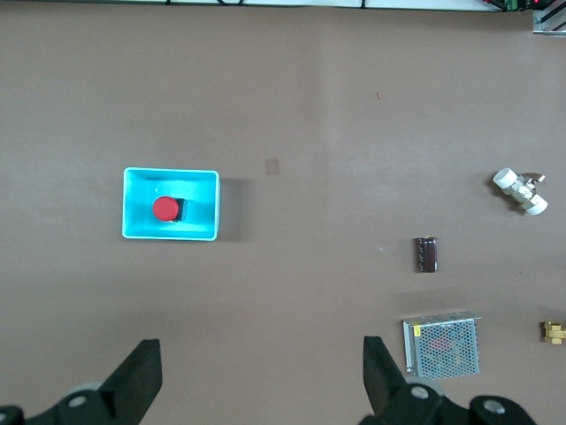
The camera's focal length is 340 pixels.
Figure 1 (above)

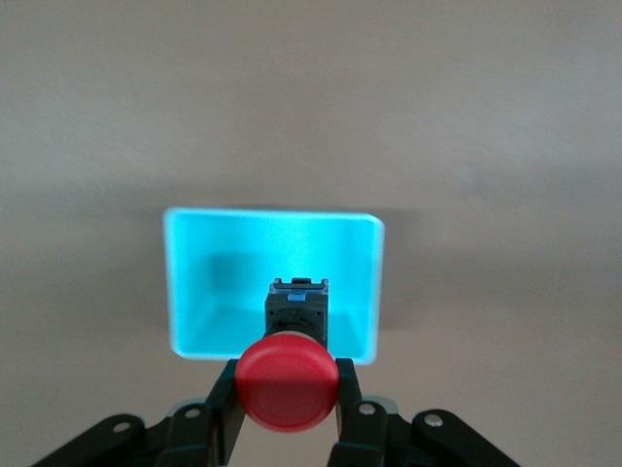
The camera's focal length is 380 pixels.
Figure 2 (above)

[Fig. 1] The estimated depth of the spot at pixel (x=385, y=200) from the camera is 0.623 metres.
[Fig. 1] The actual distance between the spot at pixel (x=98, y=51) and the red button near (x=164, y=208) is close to 0.314 metres.
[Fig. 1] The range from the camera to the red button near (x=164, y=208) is 0.525 metres.
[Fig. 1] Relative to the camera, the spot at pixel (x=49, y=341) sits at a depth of 0.589 metres.
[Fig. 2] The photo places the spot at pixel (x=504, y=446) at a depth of 0.368 metres.
